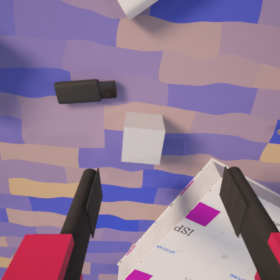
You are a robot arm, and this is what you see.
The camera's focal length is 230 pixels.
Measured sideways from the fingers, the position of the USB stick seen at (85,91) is 0.053 meters left.
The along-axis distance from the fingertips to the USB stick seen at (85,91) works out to 0.040 meters.
